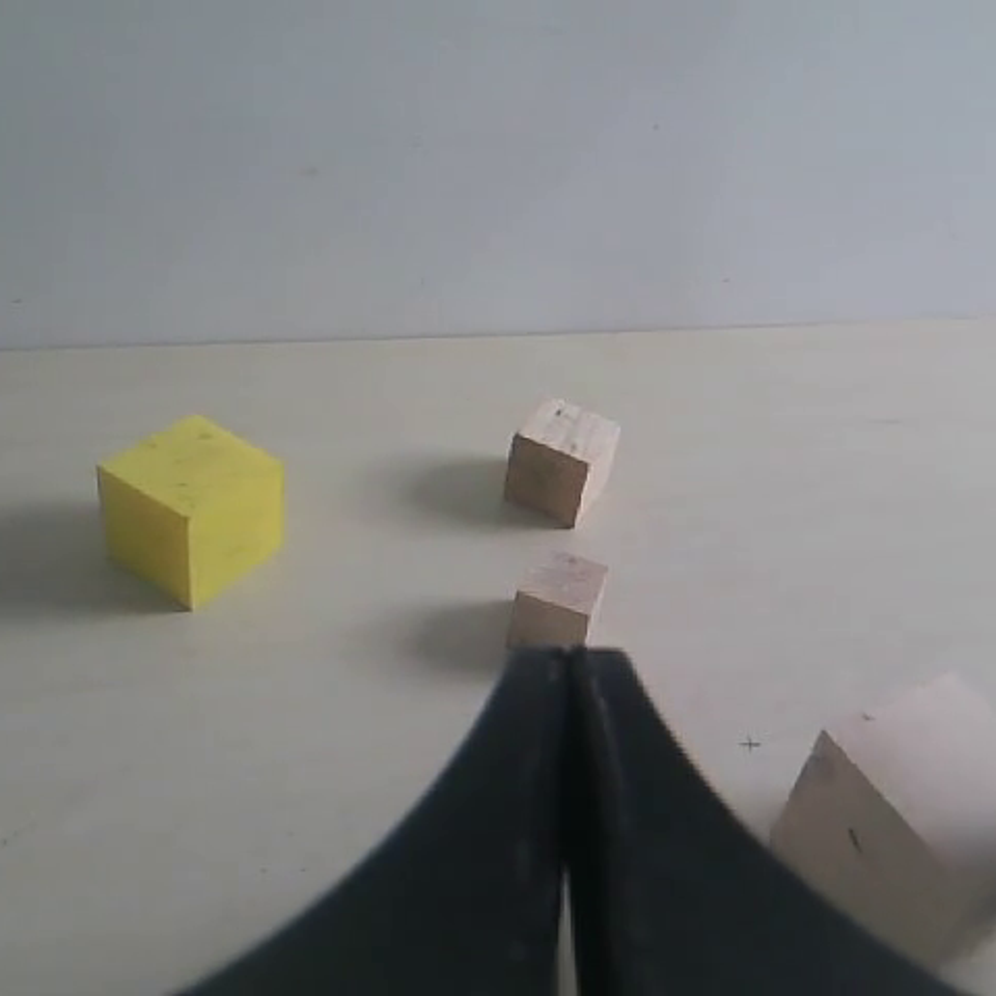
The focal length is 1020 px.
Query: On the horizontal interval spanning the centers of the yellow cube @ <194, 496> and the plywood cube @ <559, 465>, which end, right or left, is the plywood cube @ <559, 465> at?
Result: right
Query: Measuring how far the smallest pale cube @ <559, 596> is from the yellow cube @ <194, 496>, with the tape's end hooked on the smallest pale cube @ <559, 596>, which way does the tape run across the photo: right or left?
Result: left
